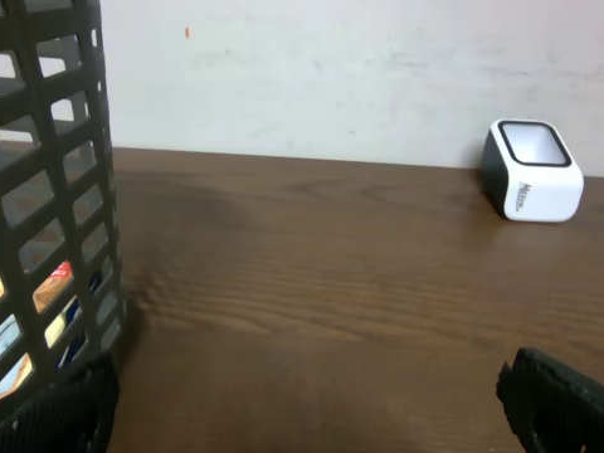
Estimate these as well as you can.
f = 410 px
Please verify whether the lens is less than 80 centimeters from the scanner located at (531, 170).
yes

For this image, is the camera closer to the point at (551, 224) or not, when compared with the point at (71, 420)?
no

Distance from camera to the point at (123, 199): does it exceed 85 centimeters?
no

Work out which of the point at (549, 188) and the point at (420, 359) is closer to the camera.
point at (420, 359)

